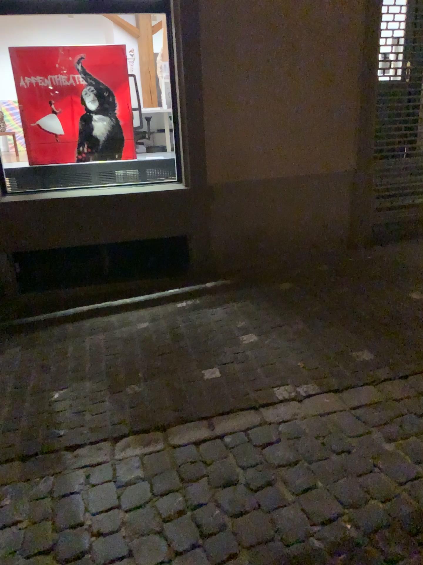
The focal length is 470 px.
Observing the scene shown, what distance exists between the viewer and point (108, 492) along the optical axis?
196cm

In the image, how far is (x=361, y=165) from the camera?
13.8 feet

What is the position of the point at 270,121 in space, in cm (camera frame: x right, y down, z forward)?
(50, -128, 387)

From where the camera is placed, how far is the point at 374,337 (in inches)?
115

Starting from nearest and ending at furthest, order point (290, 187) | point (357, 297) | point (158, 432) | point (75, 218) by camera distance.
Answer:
1. point (158, 432)
2. point (357, 297)
3. point (75, 218)
4. point (290, 187)

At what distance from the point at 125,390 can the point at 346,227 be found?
104 inches

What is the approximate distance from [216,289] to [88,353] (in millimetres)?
1237

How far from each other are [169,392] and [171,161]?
226 centimetres

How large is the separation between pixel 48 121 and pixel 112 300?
156cm

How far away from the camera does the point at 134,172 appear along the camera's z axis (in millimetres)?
4098

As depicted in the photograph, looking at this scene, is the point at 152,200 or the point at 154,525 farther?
the point at 152,200

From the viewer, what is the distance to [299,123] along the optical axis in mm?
3928

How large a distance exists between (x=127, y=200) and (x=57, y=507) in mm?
2449

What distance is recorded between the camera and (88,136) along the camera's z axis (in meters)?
3.93

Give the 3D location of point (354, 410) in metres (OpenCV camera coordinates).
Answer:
(0.71, 0.66, 2.30)

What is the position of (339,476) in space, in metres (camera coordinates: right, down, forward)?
(0.52, 0.81, 1.89)

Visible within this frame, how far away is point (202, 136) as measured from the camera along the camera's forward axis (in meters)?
3.79

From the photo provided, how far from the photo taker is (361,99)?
399 cm

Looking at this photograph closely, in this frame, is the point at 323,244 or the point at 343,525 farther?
the point at 323,244

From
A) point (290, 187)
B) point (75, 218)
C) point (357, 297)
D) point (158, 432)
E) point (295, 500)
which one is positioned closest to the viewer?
point (295, 500)

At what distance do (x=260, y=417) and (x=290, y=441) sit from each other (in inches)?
9.1

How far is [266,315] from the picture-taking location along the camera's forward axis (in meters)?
3.34

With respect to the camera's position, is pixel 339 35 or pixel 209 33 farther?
pixel 339 35
